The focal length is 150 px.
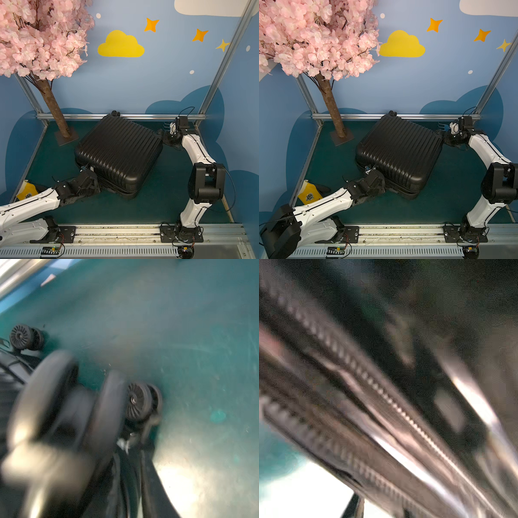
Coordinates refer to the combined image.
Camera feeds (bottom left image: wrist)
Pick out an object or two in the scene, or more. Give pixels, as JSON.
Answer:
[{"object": "caster wheels", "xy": [138, 401]}]

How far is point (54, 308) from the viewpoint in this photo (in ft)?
1.011

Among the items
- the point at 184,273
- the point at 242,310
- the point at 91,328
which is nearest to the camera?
the point at 242,310

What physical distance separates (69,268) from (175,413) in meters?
0.334

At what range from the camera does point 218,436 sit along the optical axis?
0.192 meters

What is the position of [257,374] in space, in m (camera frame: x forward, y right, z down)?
(0.175, 0.149, -0.016)

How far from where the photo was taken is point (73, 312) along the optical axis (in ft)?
0.944

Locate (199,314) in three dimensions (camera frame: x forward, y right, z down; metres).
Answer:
(0.196, 0.094, -0.093)

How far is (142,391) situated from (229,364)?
0.113 meters

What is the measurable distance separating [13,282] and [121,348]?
0.267m

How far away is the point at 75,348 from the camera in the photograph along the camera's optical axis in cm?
28.6

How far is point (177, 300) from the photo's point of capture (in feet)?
0.679

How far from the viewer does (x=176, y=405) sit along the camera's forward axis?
211 mm

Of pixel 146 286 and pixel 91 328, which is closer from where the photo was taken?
pixel 146 286

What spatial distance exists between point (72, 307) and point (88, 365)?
0.118 metres

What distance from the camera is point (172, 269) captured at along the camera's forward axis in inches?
8.20

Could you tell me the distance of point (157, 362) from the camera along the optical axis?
0.220 meters

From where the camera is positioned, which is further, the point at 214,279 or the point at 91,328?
the point at 91,328
